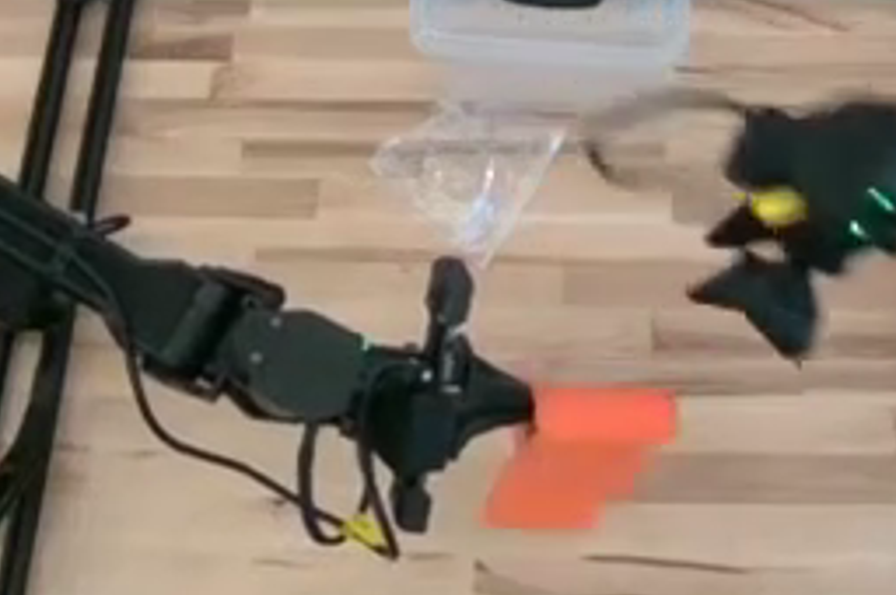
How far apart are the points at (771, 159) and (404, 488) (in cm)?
32.5
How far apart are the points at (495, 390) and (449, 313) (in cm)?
7.3
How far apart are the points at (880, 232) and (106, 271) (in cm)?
47.4
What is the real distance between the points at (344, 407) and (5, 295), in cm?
34.9
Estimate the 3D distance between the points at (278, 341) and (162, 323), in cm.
9.9
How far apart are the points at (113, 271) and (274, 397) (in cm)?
14.6
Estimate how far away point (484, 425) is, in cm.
75.6
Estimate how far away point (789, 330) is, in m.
0.651
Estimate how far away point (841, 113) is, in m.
0.598
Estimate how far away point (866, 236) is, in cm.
67.1
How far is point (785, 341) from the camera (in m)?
0.657
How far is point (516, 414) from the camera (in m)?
0.763
